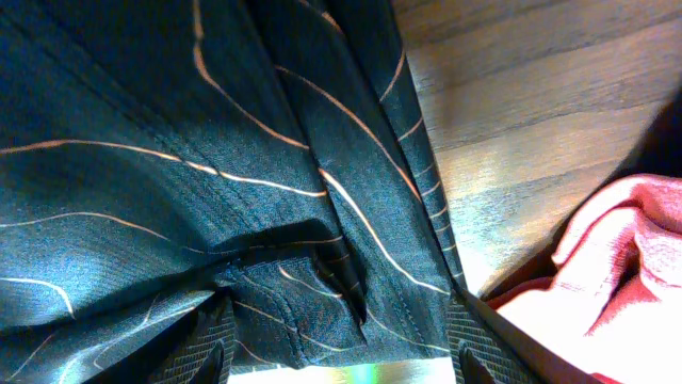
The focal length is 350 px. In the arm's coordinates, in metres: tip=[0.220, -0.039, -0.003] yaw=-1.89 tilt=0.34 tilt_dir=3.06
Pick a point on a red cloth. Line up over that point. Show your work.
Red cloth: pixel (602, 319)
Going straight down, the gripper lands at: (336, 313)
Gap right in the image ~ 0.076 m
Gap up in the image ~ -0.002 m
Image right, in the arm's axes = (cos(yaw), sin(yaw)) = (cos(-1.89), sin(-1.89)) = (-0.314, -0.949)
Image up, in the arm's axes = (-sin(yaw), cos(yaw)) = (0.949, -0.314)
Move = gap right * image right + gap up * image up = 0.076 * (-0.314, -0.949) + (-0.002) * (0.949, -0.314) = (-0.026, -0.071) m
Goal = tip + move = (0.220, -0.039) + (-0.026, -0.071) = (0.194, -0.110) m
Distance to move = sqrt((-0.026)**2 + (-0.071)**2) = 0.076 m
Lined up already (within 0.02 m)? 0.076 >= 0.02, so no
